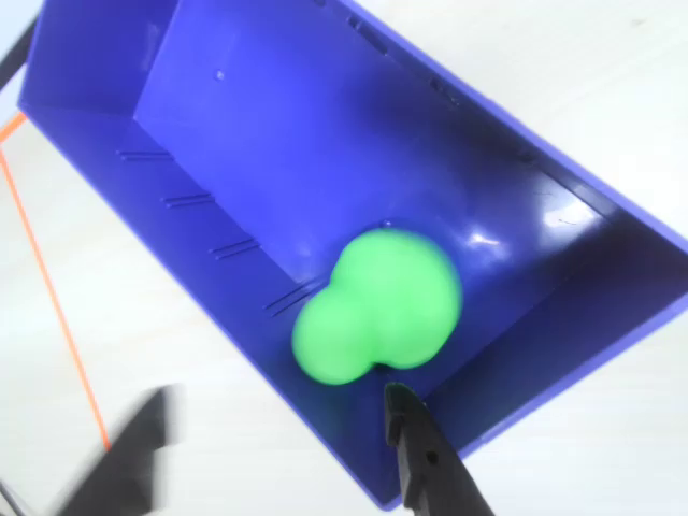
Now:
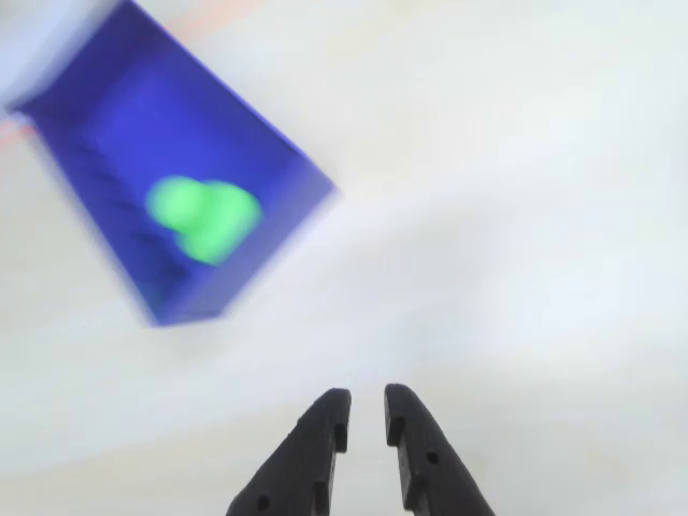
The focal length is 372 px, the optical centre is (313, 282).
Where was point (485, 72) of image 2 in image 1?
out of view
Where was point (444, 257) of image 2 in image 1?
out of view
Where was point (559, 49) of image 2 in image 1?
out of view
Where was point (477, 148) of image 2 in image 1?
out of view
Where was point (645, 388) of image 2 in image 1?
out of view
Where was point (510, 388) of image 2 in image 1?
out of view
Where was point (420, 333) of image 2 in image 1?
out of view
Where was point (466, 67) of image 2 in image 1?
out of view
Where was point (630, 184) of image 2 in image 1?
out of view
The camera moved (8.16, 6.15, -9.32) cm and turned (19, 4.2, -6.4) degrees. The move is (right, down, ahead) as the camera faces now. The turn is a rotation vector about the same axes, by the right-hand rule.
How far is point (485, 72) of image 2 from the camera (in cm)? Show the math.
In image 1: out of view, so can't triangulate
Depth by eye: about 27.5 cm
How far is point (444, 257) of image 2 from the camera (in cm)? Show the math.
In image 1: out of view, so can't triangulate
Depth by eye: about 24.8 cm
